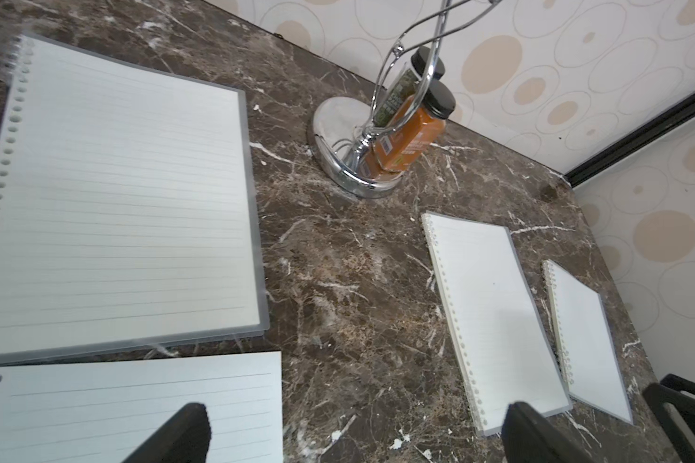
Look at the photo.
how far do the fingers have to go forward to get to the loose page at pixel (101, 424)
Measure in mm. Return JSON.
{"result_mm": 68}
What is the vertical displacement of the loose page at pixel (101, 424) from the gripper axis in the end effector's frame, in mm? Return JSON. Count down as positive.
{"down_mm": 100}
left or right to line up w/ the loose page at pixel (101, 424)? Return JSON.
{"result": "left"}
